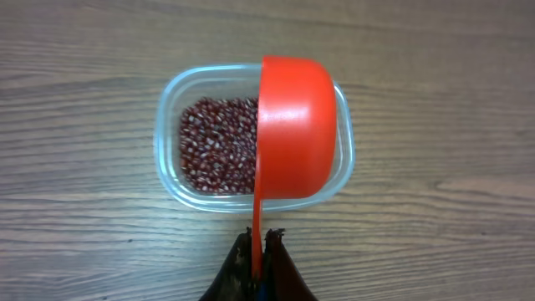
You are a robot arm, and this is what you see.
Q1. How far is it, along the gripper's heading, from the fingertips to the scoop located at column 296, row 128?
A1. Around 1.5 cm

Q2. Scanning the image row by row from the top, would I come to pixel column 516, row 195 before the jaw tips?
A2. Yes

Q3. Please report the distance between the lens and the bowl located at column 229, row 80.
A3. Around 23.1 cm

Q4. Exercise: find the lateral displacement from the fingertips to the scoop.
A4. 1.1 cm to the right

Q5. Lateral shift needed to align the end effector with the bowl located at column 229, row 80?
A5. 3.2 cm to the left

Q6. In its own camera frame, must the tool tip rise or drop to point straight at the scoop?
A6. Up

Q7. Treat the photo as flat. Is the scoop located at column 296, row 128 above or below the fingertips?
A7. Above

